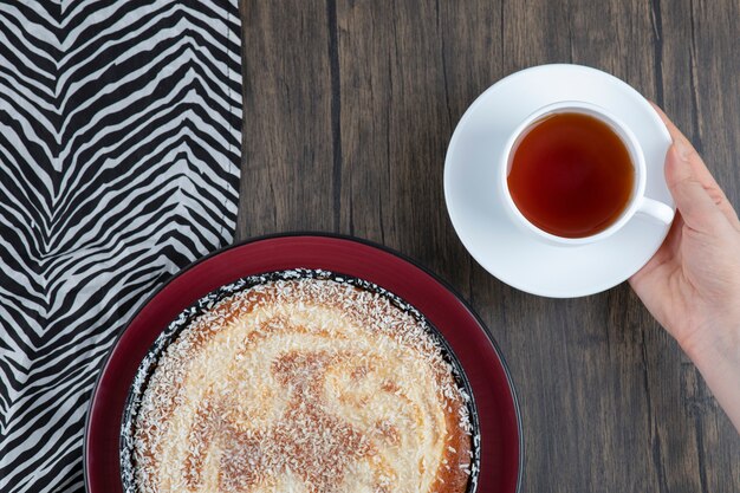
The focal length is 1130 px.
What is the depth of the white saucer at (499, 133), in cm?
73.4
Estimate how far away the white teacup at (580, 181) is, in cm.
70.1
